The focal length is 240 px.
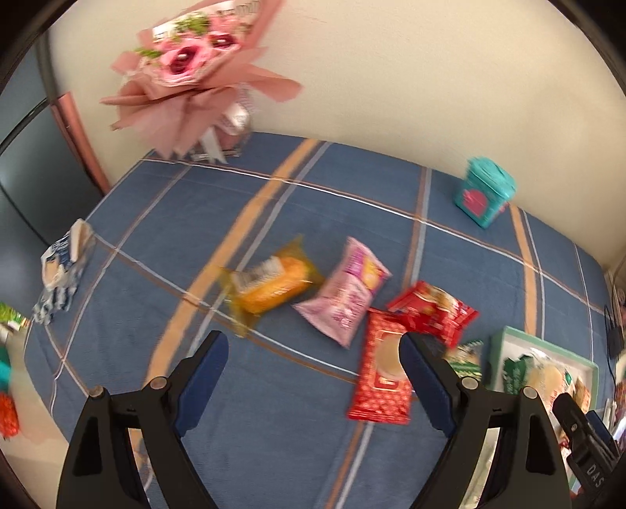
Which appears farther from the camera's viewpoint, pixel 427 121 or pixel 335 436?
pixel 427 121

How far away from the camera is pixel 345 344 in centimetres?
23.0

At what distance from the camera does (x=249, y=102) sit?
30.8cm

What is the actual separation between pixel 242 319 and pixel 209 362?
153 millimetres

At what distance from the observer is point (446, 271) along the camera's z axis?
0.28 meters

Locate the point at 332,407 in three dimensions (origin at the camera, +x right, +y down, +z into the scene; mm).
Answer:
(20, 134, 204)

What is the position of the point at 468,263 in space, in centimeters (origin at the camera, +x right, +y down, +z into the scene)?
(21.5, -0.7, 28.1)

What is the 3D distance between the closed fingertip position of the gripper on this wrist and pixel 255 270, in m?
0.12

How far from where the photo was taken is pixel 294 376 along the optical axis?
0.725 ft

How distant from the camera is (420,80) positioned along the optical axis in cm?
29.9

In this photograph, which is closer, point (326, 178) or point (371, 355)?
point (371, 355)

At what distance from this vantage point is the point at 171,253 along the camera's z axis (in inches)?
11.75

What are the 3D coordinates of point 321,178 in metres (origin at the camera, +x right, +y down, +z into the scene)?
(0.015, -0.145, 0.369)

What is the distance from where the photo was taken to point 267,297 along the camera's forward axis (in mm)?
226

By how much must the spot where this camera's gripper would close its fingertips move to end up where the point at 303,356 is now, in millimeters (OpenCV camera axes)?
(-9, 53, 101)

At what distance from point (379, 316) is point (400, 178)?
25.6 centimetres

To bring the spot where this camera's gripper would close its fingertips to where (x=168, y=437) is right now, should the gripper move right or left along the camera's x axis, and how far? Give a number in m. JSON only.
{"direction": "left", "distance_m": 0.039}

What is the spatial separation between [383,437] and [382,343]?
0.10 meters

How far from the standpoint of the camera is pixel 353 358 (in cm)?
22.9

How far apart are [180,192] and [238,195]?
0.403 feet

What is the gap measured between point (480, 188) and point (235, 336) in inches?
15.35

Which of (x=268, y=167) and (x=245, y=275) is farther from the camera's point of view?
(x=268, y=167)

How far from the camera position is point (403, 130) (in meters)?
0.39

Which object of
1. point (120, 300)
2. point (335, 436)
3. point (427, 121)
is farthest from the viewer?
point (427, 121)

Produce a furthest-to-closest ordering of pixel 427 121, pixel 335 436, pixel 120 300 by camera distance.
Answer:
1. pixel 427 121
2. pixel 120 300
3. pixel 335 436

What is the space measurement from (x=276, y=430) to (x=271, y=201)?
296 millimetres

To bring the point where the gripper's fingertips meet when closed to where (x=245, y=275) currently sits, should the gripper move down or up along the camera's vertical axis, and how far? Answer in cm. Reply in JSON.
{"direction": "up", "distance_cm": 2.8}
